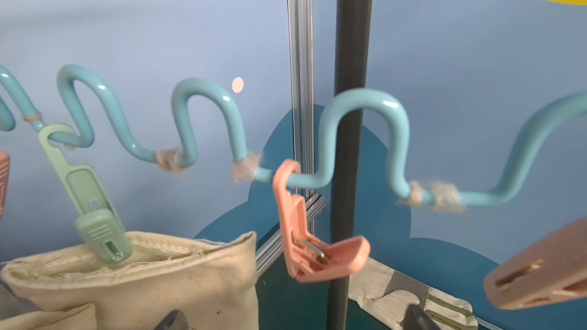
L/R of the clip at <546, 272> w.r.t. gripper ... right
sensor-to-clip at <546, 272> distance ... 3.6 inches
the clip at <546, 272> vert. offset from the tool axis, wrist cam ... up 0.5 inches
